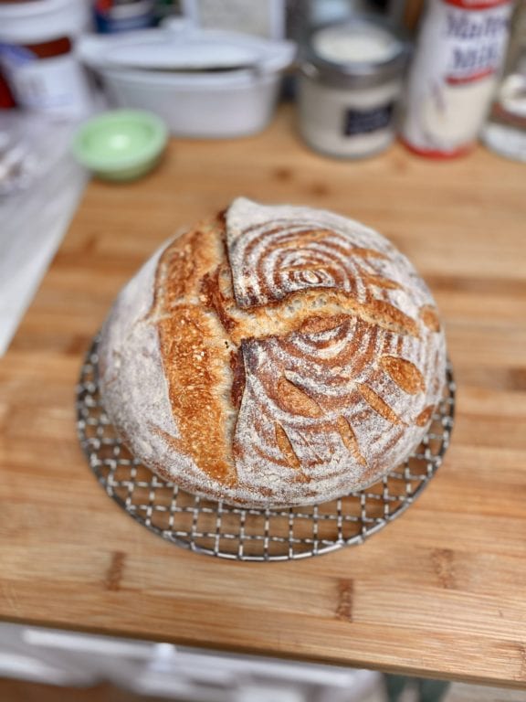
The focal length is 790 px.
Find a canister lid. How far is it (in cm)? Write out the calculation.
Pixel: (355, 53)
Edge pixels: (304, 57), (408, 48)
Size in the image = √((408 - 304)² + (57 - 48)²) = 104 px
Physical size ≈ 9.8 cm
Distance from the camera = focal length · physical size / size in the image = 790 · 9.8 / 104 = 74.4 cm
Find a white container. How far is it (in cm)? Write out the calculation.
Pixel: (190, 85)
Edge pixels: (84, 59), (278, 89)
Size in the image = √((278 - 84)² + (89 - 59)²) = 196 px
Physical size ≈ 19.1 cm
Distance from the camera = focal length · physical size / size in the image = 790 · 19.1 / 196 = 77.0 cm
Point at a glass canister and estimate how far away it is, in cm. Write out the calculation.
Pixel: (352, 87)
Edge pixels: (337, 156), (366, 17)
Size in the image = √((366 - 337)² + (156 - 17)²) = 142 px
Physical size ≈ 13.5 cm
Distance from the camera = focal length · physical size / size in the image = 790 · 13.5 / 142 = 75.1 cm
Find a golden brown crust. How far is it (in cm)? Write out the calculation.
Pixel: (281, 359)
Edge pixels: (109, 400), (437, 318)
Size in the image = √((437 - 109)² + (400 - 318)²) = 338 px
Physical size ≈ 22.9 cm
Distance from the camera = focal length · physical size / size in the image = 790 · 22.9 / 338 = 53.5 cm
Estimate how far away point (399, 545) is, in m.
0.56
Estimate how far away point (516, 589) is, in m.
0.55
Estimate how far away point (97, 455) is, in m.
0.60
